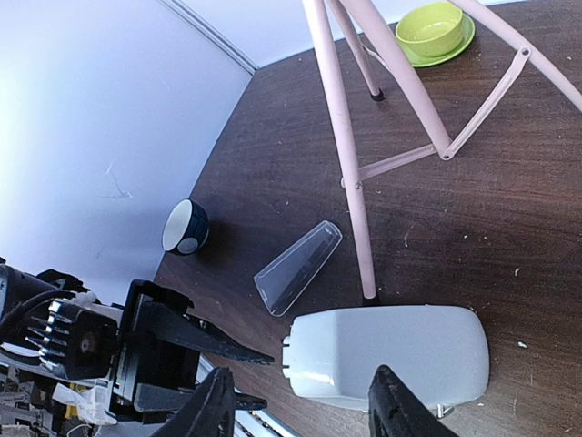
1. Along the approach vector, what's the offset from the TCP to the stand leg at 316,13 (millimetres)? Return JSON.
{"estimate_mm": 133}
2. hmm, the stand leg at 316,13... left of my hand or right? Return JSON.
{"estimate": "right"}
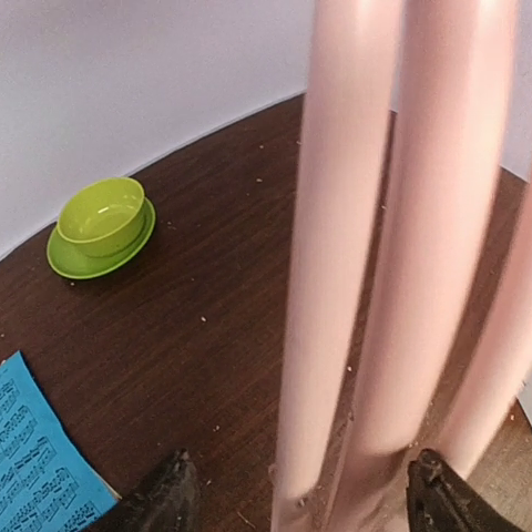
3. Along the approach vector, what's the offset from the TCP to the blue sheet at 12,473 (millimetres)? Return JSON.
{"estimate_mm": 85}
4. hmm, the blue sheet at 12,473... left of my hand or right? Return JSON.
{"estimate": "left"}
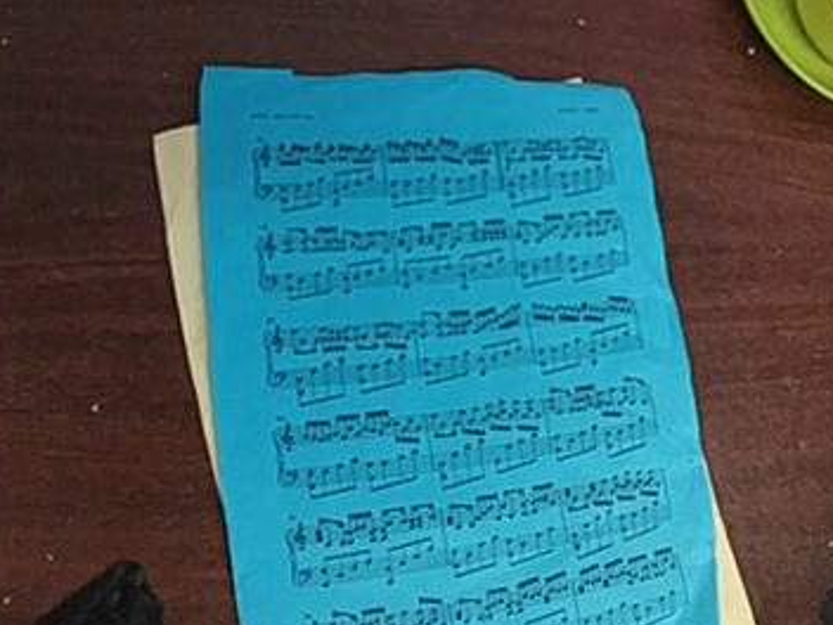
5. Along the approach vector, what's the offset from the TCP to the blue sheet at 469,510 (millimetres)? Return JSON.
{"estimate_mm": 168}
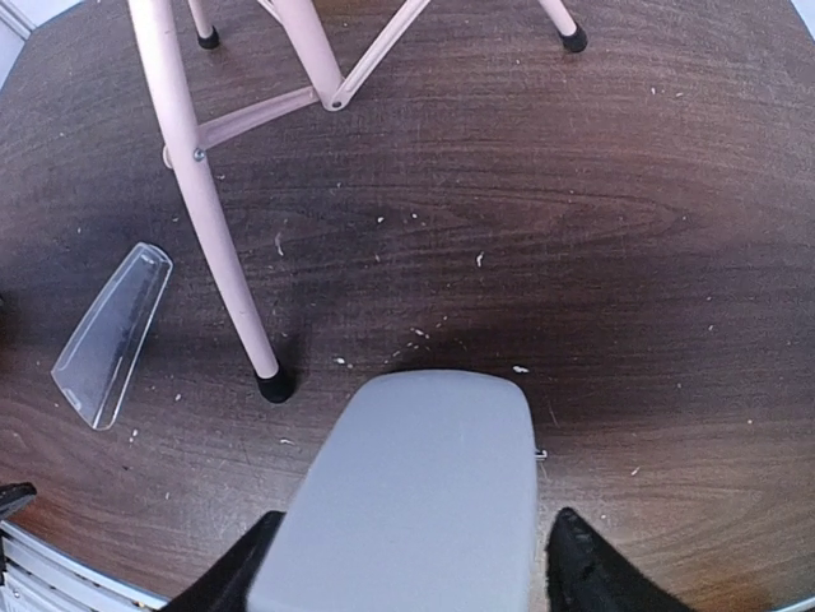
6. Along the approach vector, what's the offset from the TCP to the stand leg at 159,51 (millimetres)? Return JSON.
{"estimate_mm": 65}
